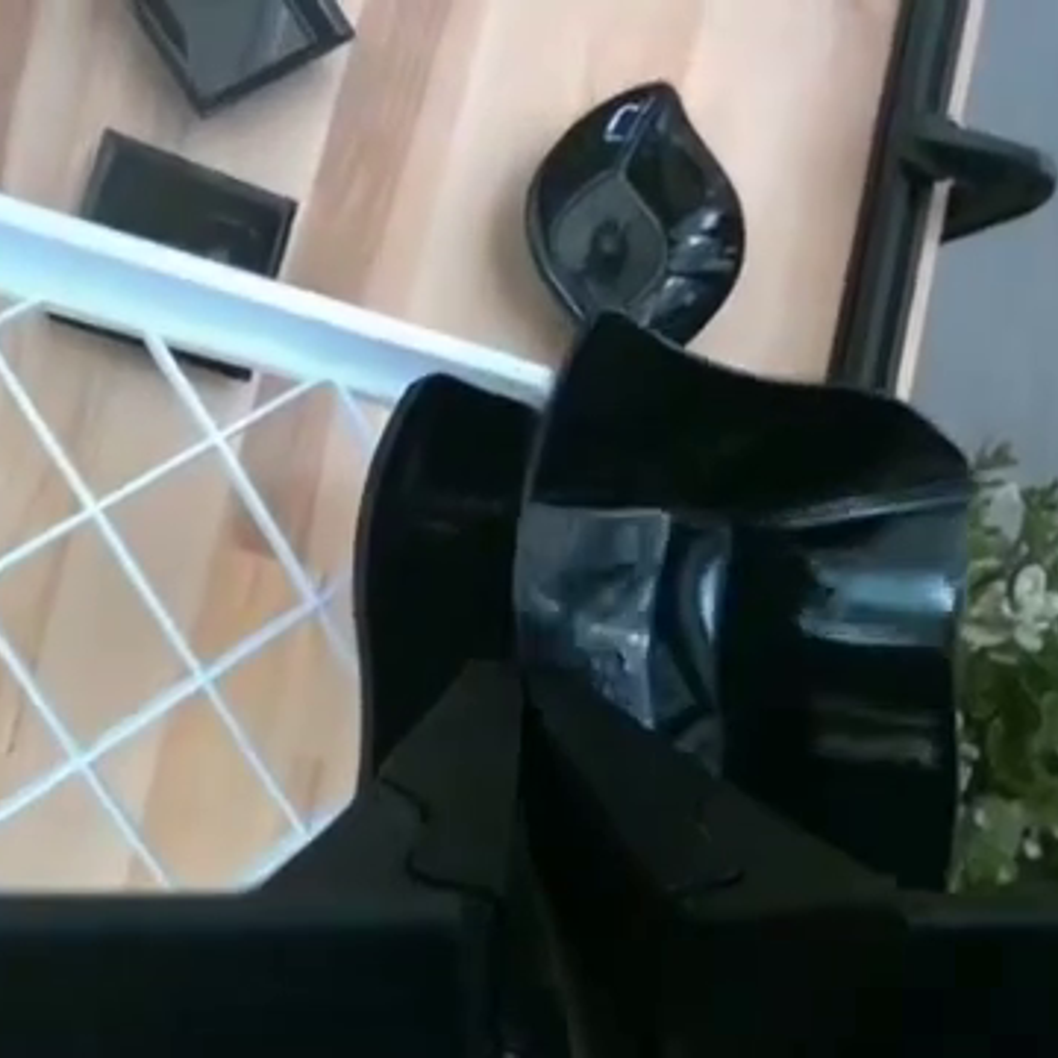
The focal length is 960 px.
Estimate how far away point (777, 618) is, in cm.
13.2
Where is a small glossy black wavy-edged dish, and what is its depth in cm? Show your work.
Location: (633, 207)
Opposite edges: (574, 126), (697, 331)
Size in the image = sqrt((697 - 574)^2 + (331 - 126)^2) = 239 px
Real size: about 8.6 cm
Distance from the camera = focal length * real size / size in the image = 960 * 8.6 / 239 = 34.5 cm
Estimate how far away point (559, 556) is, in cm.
12.7
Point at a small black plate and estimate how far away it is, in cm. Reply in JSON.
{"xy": [233, 45], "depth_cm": 30.7}
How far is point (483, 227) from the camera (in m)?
0.35
